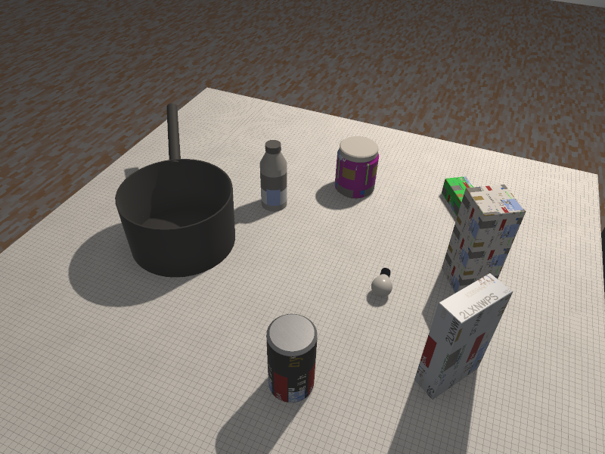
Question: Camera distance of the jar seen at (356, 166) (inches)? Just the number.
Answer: 38.9

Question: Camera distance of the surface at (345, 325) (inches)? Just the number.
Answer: 31.5

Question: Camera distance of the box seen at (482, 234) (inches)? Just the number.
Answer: 29.8

